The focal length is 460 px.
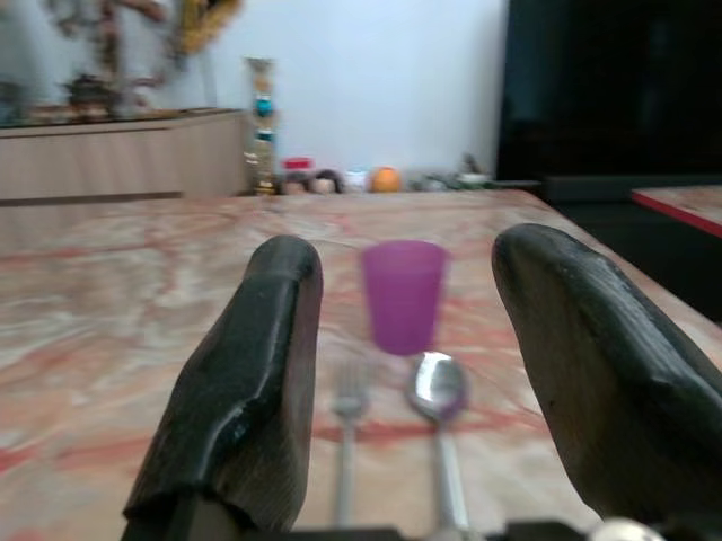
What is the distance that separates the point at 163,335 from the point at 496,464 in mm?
313

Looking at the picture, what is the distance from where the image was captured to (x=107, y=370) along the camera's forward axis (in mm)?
375

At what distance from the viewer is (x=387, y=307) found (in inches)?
14.08

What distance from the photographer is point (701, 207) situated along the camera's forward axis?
31.86 inches

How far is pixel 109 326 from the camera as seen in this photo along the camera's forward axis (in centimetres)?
44.6

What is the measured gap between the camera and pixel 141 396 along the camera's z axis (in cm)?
34.0

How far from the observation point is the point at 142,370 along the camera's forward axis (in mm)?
372

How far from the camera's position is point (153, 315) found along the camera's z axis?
46.6cm

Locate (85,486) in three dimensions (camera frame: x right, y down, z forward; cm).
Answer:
(-15.8, 12.8, 26.2)

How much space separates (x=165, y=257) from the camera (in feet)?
2.096

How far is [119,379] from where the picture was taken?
14.24 inches

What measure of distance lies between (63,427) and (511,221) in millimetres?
674

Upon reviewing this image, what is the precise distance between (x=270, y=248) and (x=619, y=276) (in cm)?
6.4

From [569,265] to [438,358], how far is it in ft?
0.951

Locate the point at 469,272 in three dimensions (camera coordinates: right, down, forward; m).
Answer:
(0.131, 0.009, 0.545)

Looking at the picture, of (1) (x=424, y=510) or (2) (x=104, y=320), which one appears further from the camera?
(2) (x=104, y=320)

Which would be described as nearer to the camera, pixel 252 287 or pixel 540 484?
pixel 252 287

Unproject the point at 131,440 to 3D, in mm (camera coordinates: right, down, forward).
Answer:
(-149, 115, 296)

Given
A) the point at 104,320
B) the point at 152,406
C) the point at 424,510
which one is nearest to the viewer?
the point at 424,510

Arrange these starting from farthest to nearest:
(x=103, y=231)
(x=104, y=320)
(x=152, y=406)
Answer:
(x=103, y=231), (x=104, y=320), (x=152, y=406)

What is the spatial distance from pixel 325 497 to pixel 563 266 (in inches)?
8.62

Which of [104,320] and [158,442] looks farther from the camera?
[104,320]
